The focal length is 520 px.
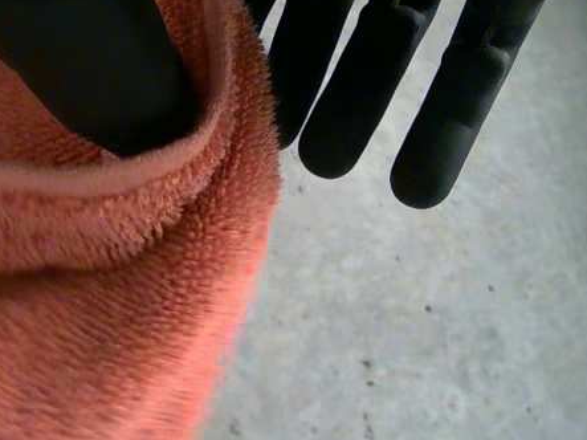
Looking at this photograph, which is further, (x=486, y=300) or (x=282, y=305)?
(x=486, y=300)

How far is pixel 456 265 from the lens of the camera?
771mm

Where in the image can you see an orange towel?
(17, 357)

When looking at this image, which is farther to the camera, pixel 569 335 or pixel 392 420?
pixel 569 335

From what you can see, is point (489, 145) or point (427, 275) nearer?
point (427, 275)

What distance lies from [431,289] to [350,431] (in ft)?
0.735

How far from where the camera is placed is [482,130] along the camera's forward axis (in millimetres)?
874

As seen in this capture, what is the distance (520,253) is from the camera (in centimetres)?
84.7

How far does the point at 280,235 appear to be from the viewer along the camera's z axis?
2.080ft

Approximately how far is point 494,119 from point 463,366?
0.418 m

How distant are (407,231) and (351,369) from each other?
0.209 m

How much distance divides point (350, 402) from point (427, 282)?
7.94 inches

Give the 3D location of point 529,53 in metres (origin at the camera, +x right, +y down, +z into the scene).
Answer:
(0.448, -0.317, 1.000)

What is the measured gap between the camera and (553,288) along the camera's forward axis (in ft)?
2.848

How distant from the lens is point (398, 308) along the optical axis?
699 millimetres

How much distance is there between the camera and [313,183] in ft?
2.211

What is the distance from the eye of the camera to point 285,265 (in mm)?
628

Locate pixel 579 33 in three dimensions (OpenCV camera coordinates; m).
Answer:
(0.603, -0.394, 1.109)
